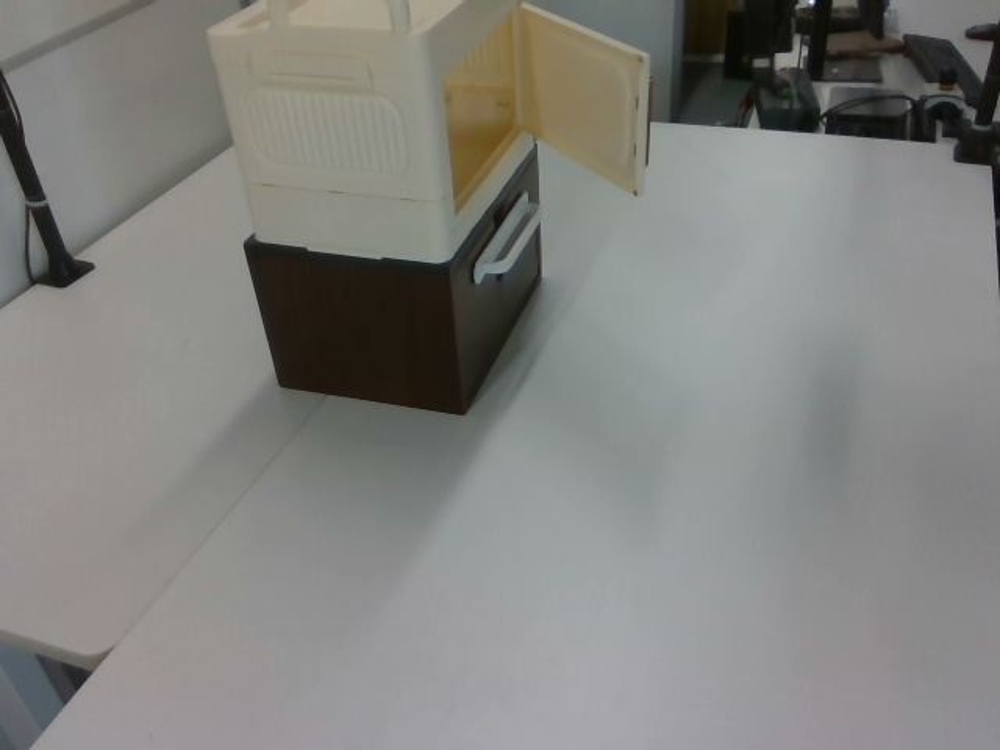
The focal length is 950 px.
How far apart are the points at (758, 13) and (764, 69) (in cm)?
6.7
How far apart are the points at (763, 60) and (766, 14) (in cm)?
5.5
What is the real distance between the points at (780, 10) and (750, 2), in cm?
4.9
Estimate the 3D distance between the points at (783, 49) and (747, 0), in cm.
14.7
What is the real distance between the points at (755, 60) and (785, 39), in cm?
10.3
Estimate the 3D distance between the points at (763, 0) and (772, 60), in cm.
7.1
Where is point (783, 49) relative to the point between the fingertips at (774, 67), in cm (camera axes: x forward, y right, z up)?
2.6, 1.8, 3.0
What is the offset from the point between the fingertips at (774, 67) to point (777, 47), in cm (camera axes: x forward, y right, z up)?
2.8, 1.2, 3.2
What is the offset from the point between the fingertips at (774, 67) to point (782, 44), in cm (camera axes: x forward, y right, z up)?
2.3, 1.6, 3.4
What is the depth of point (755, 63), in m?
1.012
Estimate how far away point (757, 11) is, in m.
0.964
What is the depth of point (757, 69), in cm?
101.6
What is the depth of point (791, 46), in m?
1.085
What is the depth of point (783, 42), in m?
1.086
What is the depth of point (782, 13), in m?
0.990
